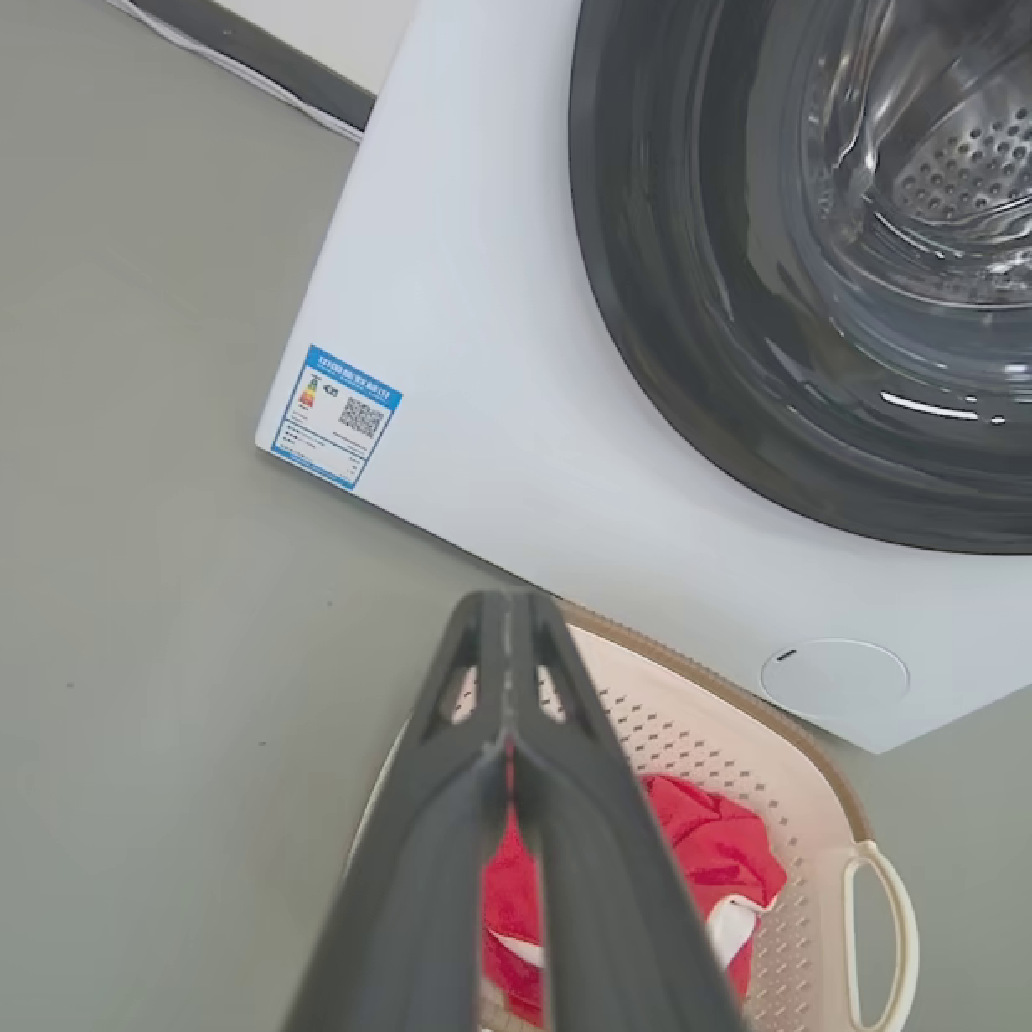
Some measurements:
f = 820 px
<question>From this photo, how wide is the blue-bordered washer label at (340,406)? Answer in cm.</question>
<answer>It's about 7 cm across.</answer>
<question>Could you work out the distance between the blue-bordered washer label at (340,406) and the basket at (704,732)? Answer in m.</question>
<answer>Estimated: 0.33 m.</answer>
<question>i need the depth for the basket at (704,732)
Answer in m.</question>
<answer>Looks like 0.54 m.</answer>
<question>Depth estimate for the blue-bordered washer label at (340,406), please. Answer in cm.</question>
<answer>Roughly 56 cm.</answer>
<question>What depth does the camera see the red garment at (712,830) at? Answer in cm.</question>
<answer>I'd estimate 50 cm.</answer>
